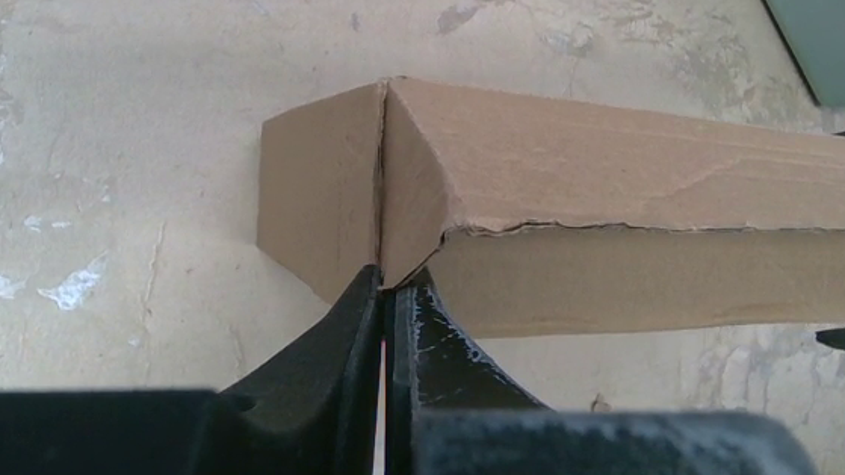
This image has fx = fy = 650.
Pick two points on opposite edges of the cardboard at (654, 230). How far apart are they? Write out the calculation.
True span ~ 6.4 cm
Endpoints: (642, 329), (670, 116)
Apparent span = sqrt((670 - 642)**2 + (329 - 116)**2) = 215 px
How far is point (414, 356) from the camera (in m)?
0.093
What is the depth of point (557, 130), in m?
0.156
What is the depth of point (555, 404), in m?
0.369
